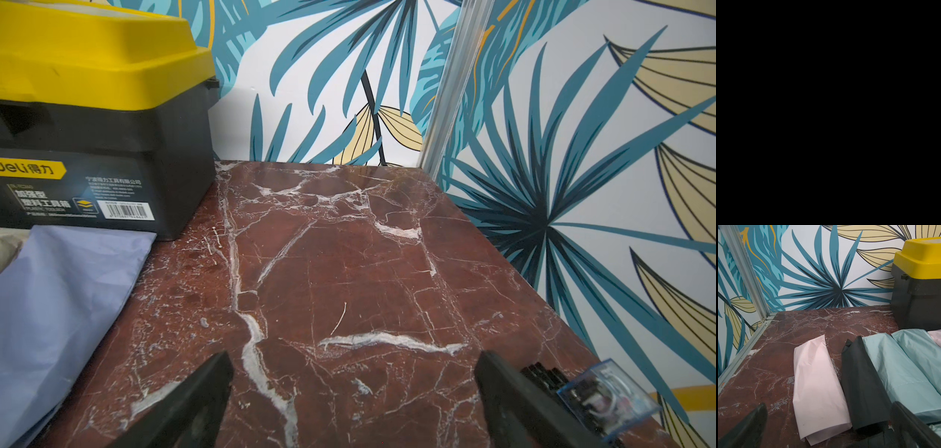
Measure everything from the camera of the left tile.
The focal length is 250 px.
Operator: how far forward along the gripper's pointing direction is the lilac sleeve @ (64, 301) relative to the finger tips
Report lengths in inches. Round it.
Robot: 3 in more.
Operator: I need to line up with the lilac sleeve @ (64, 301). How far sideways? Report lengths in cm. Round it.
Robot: 21 cm left, roughly.
